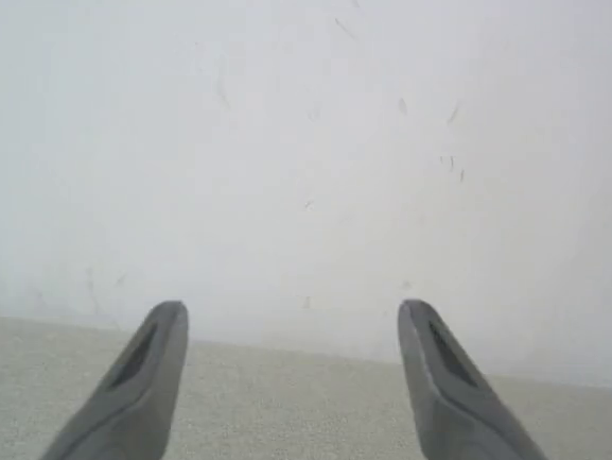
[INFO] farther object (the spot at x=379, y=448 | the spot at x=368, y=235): The spot at x=368, y=235
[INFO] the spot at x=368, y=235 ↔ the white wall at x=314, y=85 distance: 0.190 metres
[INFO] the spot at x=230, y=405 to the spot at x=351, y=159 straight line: 0.318 metres
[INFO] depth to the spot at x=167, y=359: 0.088 metres
